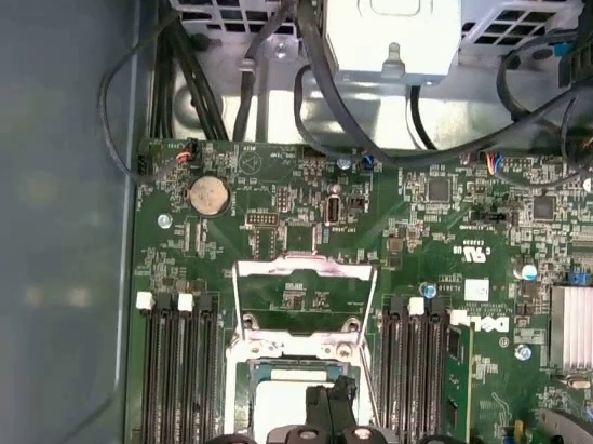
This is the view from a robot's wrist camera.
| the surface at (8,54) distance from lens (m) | 0.128 |
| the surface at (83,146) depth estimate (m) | 0.177 |
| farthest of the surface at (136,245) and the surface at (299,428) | surface at (136,245) |
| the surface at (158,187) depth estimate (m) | 0.230 |
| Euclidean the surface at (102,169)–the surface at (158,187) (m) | 0.039 |
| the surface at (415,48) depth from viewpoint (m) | 0.151 |
